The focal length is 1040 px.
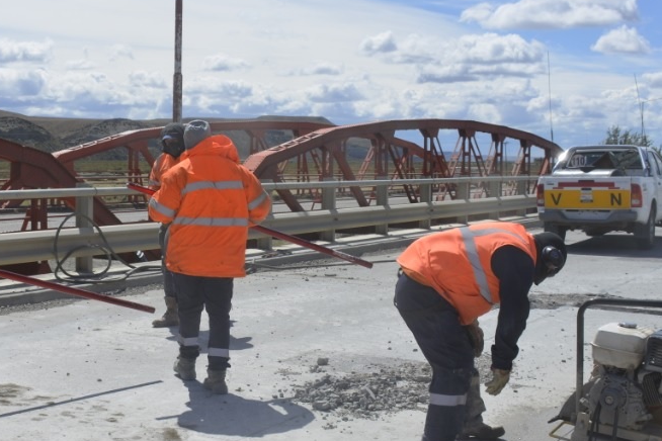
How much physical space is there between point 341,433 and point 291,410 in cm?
56

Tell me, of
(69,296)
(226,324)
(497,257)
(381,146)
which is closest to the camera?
(497,257)

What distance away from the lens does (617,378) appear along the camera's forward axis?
5.11 m

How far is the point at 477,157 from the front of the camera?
31305 millimetres

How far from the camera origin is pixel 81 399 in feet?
21.0

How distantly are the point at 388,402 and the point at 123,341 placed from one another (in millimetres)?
2607

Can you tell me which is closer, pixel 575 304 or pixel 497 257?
pixel 497 257

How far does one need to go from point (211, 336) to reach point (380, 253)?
929 cm

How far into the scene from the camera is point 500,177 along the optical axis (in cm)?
2425

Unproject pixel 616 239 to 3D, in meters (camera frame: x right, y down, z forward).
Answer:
(5.27, 0.34, 20.10)

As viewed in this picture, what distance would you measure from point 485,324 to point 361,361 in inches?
86.1

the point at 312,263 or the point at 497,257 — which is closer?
the point at 497,257

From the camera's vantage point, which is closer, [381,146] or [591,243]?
[591,243]

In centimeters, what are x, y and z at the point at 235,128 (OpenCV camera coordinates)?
(-236, -226, 2551)

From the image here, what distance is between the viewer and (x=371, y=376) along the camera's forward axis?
7.37 m

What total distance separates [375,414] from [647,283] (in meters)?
7.94

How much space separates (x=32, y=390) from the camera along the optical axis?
6567 mm

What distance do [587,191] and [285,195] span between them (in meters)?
5.15

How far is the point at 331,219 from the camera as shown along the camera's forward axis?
16389 millimetres

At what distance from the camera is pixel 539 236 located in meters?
5.53

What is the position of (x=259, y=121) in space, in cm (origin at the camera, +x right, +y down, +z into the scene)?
(-180, -249, 2620)

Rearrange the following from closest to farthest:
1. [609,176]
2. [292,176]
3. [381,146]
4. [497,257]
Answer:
[497,257] < [609,176] < [381,146] < [292,176]

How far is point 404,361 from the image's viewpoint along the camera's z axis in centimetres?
792
